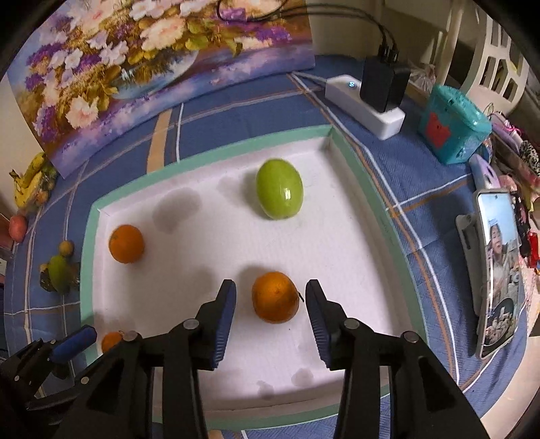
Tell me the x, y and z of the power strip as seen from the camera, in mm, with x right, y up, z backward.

[95, 184, -212]

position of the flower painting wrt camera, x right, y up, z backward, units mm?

[-212, 255, -217]

